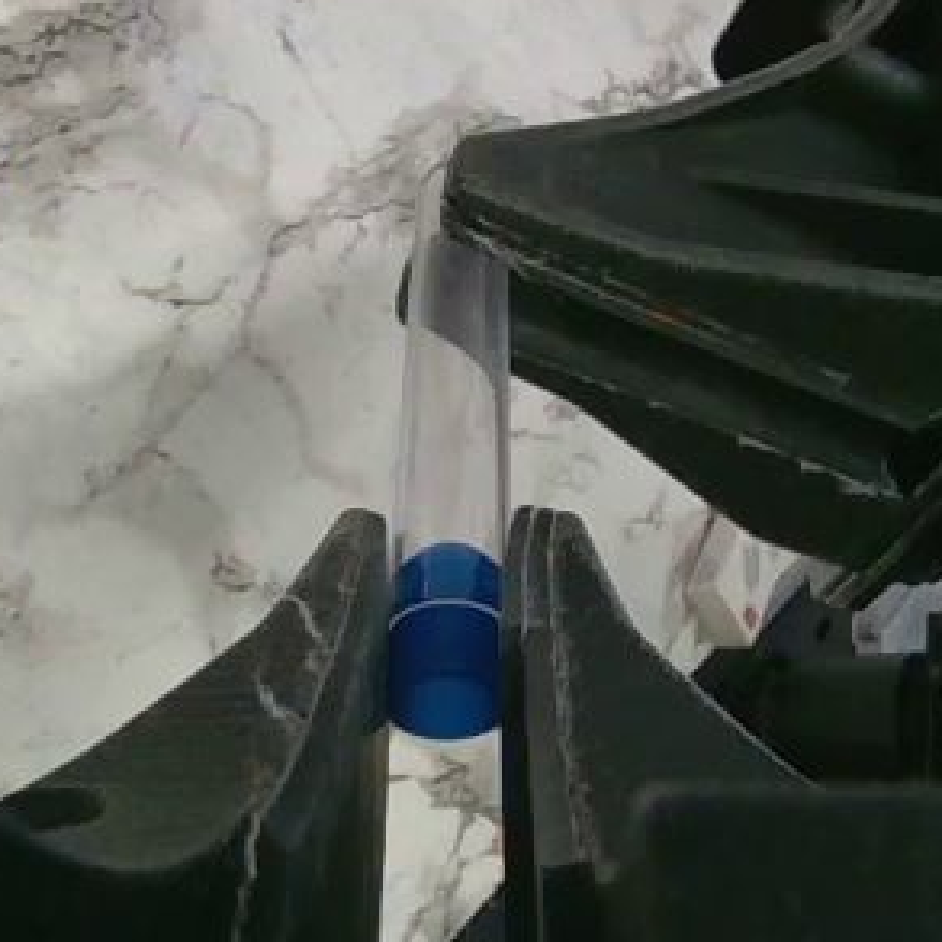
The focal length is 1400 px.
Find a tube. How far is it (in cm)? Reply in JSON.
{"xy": [454, 287], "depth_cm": 17.0}
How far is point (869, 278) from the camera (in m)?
0.178
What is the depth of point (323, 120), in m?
0.399
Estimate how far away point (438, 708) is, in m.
0.125
